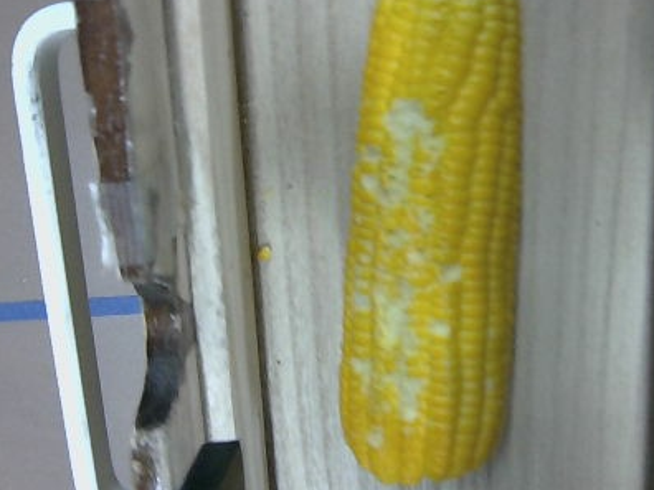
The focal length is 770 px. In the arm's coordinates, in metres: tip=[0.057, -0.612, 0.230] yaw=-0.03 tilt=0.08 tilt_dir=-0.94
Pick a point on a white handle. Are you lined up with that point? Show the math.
White handle: at (53, 276)
Spot straight below the gripper: (448, 350)
Error right in the picture ≈ -0.117 m
Error up in the picture ≈ 0.018 m
Picture right, in the arm's axes = (cos(yaw), sin(yaw)) = (cos(-0.03), sin(-0.03)) = (1.000, -0.030)
Picture up, in the arm's axes = (-sin(yaw), cos(yaw)) = (0.030, 1.000)
Move = error right × picture right + error up × picture up = -0.117 × (1.000, -0.030) + 0.018 × (0.030, 1.000) = (-0.116, 0.022) m
Target = tip + move = (0.057, -0.612) + (-0.116, 0.022) = (-0.059, -0.590) m
Length of the move = √((-0.116)² + 0.022²) = 0.118 m
Lined up (within 0.02 m)? 0.118 ≥ 0.02, so no
